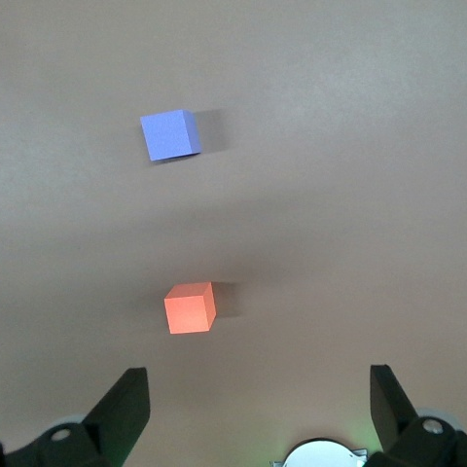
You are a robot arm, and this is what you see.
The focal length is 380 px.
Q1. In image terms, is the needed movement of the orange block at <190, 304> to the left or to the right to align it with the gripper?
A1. Right

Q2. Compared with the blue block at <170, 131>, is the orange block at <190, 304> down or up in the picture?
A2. Down

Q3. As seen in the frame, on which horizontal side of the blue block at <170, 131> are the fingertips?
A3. Right

